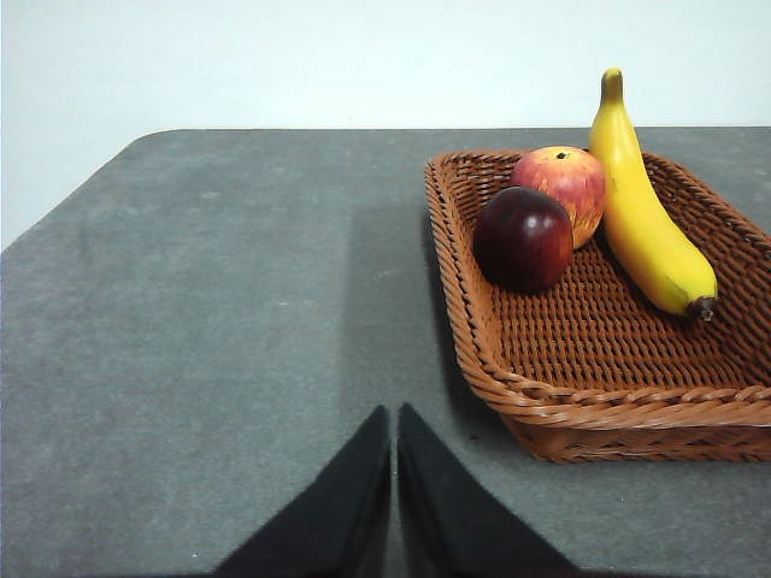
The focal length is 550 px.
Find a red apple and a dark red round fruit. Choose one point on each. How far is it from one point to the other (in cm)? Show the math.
Red apple: at (566, 174), depth ≈ 37.0 cm
Dark red round fruit: at (523, 234), depth ≈ 33.2 cm
Offset in the image plane ≈ 5.8 cm
Depth offset = 37.0 − 33.2 = 3.8 cm
Total distance = √(offset in the image plane² + depth offset²) = √(5.8² + 3.8²) = 6.9 cm
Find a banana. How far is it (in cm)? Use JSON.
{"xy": [663, 261], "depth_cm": 33.0}
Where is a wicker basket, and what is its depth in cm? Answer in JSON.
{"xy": [590, 373], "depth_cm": 29.7}
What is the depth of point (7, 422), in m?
0.275
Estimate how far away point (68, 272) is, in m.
0.397
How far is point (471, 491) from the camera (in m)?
0.084
